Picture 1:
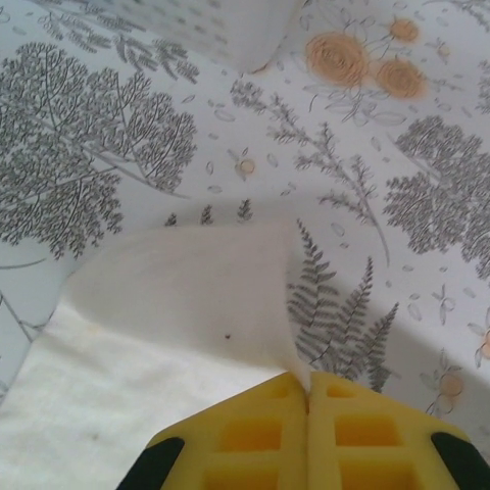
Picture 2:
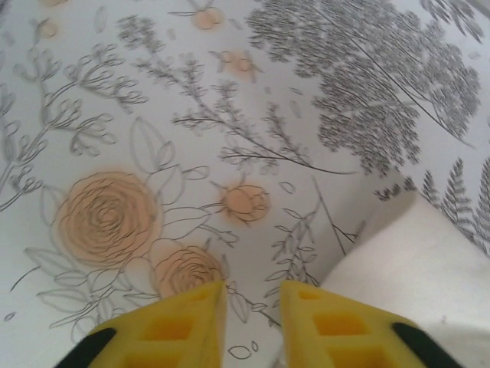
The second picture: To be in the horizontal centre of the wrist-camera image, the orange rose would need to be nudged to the right.
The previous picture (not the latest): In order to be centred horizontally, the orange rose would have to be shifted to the left.
